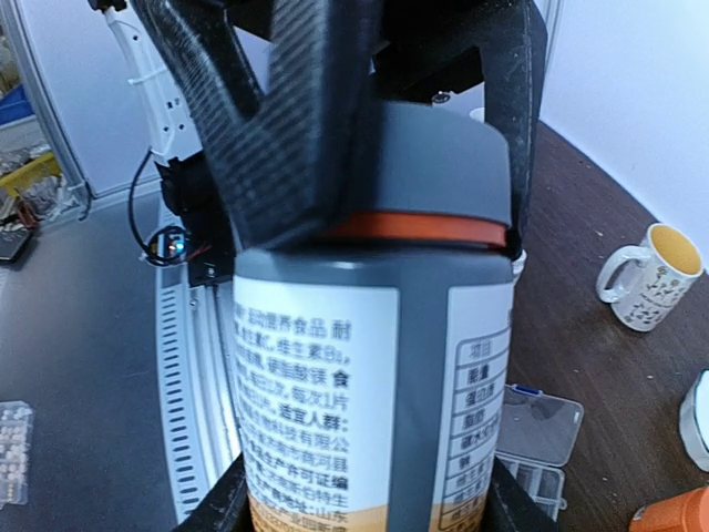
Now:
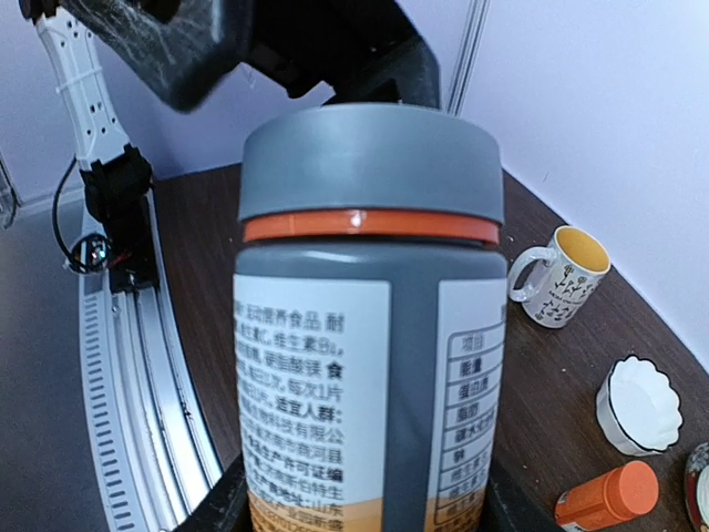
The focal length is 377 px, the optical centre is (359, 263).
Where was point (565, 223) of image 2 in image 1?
[656, 219]
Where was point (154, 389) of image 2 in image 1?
[233, 386]
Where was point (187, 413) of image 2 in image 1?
hidden
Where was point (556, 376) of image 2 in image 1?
[642, 383]
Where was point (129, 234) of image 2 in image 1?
[207, 226]
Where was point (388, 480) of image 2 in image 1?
moved
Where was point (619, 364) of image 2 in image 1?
[706, 373]
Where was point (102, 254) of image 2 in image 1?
[180, 246]
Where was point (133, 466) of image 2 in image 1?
[207, 463]
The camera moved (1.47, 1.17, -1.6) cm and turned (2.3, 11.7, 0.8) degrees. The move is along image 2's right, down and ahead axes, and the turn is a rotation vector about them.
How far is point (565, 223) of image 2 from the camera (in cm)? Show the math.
In image 1: (656, 219)
Lens distortion: too large to triangulate
Depth: about 67.2 cm
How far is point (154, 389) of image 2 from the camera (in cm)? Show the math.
In image 1: (233, 386)
Lens distortion: too large to triangulate
Depth: about 34.2 cm
